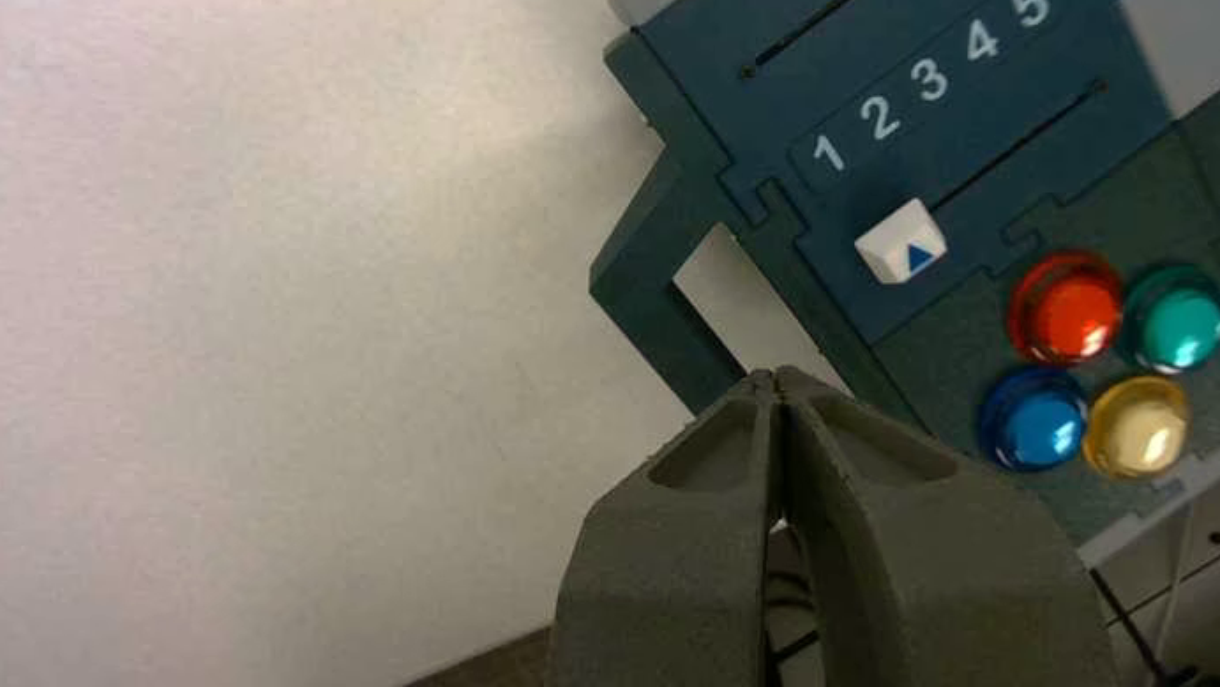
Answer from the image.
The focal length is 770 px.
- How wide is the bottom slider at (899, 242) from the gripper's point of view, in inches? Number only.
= 0.8
